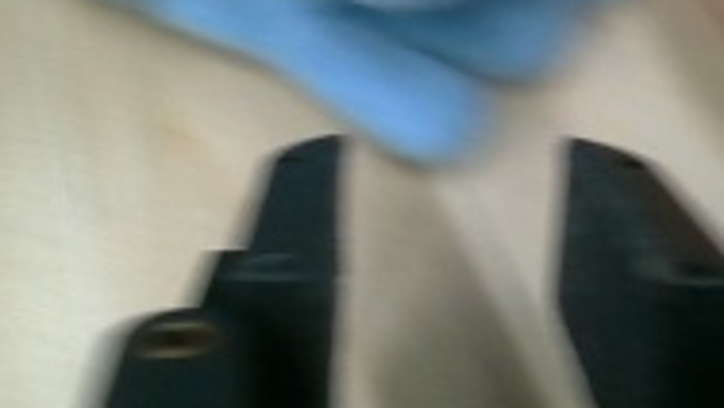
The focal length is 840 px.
Input: If you measured from the camera, would pixel (202, 359) or pixel (25, 306) be closer? Reply in plain English.
Output: Looking at pixel (202, 359) and pixel (25, 306), the camera sits closer to pixel (202, 359).
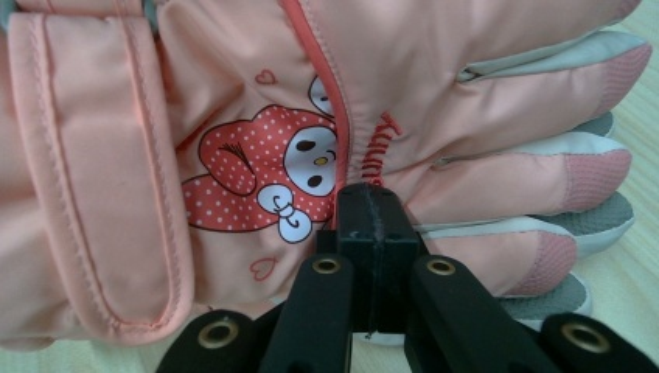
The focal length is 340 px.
Input: If you measured from the camera, would pixel (420, 202) or pixel (592, 261) be closer? Reply in plain English.
Output: Looking at pixel (420, 202) and pixel (592, 261), the camera sits closer to pixel (420, 202).
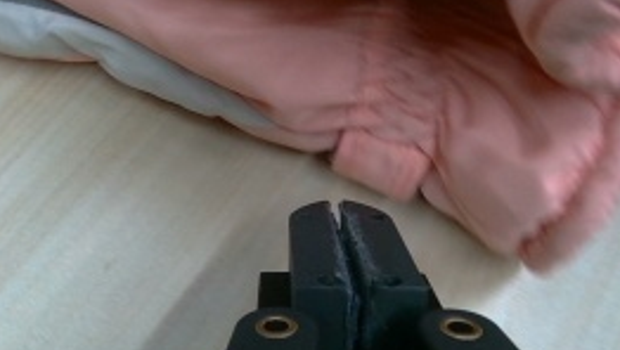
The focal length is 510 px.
Input: If you measured from the camera, would the pink glove at pixel (450, 81) or pixel (334, 235) be closer? Reply in plain English.
Output: Looking at the pink glove at pixel (450, 81) and pixel (334, 235), the camera sits closer to pixel (334, 235).
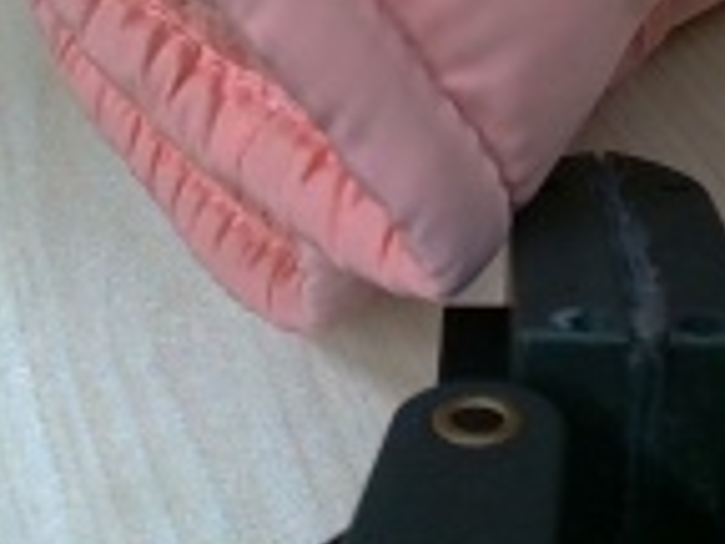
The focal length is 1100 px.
Input: If you measured from the camera, would pixel (662, 481) or pixel (27, 470) be closer? Reply in plain English.
Output: Looking at pixel (662, 481) and pixel (27, 470), the camera sits closer to pixel (662, 481).
